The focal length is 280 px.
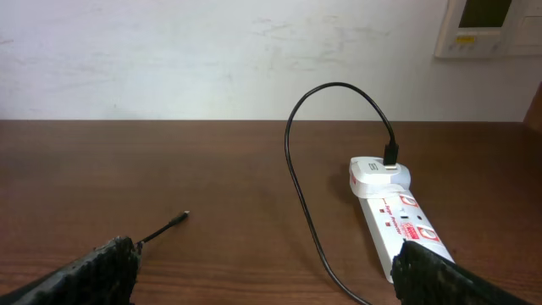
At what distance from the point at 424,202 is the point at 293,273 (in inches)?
8.67

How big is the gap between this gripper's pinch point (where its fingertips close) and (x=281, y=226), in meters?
0.254

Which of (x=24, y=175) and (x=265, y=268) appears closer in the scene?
(x=265, y=268)

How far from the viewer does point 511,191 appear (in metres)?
0.397

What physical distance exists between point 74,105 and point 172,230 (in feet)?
1.565

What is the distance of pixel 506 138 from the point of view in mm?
544

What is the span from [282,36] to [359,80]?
0.185 metres

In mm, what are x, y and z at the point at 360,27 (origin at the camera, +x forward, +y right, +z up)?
(522, 175, 237)

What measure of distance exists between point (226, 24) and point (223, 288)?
46.2 centimetres

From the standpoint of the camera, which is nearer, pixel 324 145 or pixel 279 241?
pixel 279 241

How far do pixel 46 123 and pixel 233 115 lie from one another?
1.418 ft

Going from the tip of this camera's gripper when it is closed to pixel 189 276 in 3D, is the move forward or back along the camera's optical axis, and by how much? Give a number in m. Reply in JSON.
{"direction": "forward", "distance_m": 0.186}

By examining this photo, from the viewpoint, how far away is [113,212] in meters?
0.364

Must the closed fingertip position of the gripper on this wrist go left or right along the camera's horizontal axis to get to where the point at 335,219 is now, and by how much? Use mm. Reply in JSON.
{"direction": "right", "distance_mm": 86}

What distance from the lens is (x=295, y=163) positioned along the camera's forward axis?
47.1cm

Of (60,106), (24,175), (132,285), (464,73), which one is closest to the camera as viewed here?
(132,285)

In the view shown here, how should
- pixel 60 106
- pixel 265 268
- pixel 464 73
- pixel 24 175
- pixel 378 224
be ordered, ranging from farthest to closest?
pixel 60 106
pixel 464 73
pixel 24 175
pixel 378 224
pixel 265 268

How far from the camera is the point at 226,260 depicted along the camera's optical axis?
0.299 m

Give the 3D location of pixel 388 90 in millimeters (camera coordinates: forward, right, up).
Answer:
(582, 255, 130)

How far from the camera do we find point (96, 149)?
1.697 feet

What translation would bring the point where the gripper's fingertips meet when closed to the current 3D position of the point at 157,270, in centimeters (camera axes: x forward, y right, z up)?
(19.2, -11.7, -9.0)

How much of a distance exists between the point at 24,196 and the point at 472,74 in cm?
82.2

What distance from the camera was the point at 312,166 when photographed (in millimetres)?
460

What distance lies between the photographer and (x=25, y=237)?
1.072 feet

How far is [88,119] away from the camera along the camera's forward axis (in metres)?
0.639

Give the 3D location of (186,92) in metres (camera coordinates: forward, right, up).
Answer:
(0.602, -0.179, 0.129)

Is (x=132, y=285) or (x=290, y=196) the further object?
(x=290, y=196)
